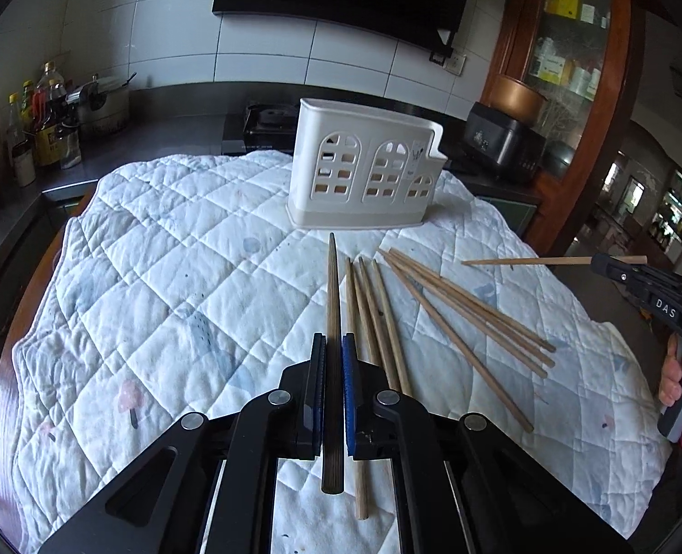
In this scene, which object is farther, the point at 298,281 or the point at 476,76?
the point at 476,76

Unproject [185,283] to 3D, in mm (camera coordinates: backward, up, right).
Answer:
(-233, -6, -143)

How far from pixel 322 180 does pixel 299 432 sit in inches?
10.72

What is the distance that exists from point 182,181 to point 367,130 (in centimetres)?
28.9

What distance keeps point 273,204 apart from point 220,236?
0.314 ft

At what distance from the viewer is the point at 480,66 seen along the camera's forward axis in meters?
0.935

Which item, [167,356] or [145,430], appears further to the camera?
[167,356]

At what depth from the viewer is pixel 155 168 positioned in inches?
15.15

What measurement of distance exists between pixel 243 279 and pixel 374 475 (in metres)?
0.198

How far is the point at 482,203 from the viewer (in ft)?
1.721

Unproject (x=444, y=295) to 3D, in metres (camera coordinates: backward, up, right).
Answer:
(-0.291, -0.020, 0.112)

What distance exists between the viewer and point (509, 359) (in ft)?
0.801

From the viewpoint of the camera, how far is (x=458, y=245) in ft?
1.254

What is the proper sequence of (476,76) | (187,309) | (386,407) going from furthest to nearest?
(476,76) → (187,309) → (386,407)

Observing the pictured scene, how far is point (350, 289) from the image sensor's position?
26.7cm

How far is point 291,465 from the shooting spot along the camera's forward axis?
0.146 m

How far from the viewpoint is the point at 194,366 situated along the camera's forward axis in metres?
0.179

